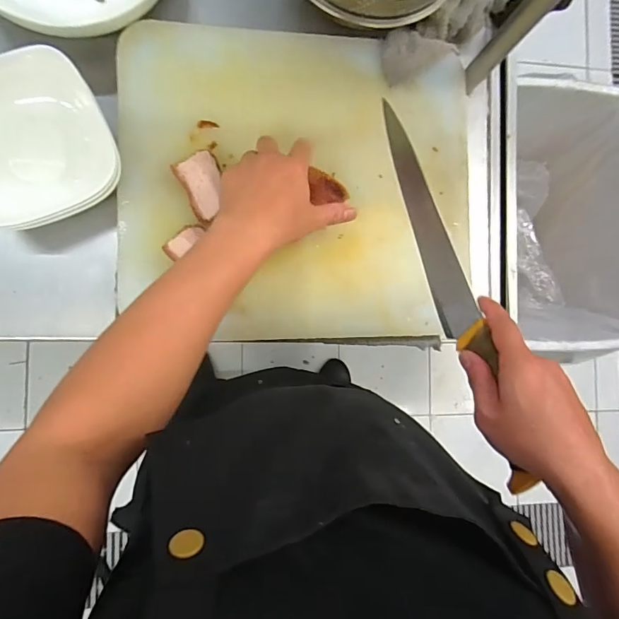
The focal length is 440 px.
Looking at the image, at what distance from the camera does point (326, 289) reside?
49.4cm

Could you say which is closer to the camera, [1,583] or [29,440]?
[1,583]

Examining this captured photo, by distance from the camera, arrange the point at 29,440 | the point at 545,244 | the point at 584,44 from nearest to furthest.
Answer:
the point at 29,440 < the point at 545,244 < the point at 584,44

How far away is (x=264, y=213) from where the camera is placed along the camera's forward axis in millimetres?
368

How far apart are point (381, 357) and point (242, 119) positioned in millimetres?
998

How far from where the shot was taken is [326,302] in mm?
494

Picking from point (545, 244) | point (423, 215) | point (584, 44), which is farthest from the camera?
point (584, 44)

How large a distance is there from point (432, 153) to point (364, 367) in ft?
3.069

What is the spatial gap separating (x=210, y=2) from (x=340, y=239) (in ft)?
1.062

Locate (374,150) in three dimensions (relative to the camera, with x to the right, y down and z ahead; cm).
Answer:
(7.5, -18.1, 50.3)

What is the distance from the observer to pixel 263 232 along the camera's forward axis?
1.188ft

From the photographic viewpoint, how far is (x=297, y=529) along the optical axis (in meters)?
0.206

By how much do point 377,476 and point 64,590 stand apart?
0.534ft

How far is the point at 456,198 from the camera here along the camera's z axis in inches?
20.34

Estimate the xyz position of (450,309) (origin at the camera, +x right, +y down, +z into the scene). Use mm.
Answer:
(129, 0, 403)

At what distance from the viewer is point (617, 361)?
4.875 feet

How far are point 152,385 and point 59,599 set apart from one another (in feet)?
0.458

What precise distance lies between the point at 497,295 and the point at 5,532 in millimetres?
527

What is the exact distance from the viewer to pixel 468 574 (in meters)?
0.200

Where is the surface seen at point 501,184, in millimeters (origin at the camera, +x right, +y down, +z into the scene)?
(244, -159, 559)

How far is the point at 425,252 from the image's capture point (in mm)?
422

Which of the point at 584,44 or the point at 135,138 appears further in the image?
the point at 584,44
